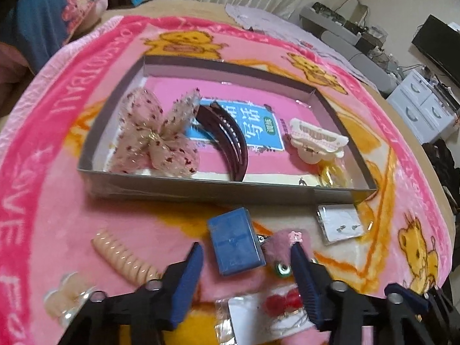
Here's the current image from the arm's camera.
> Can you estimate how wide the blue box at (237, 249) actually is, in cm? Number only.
3.1
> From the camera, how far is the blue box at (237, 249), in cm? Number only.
13.2
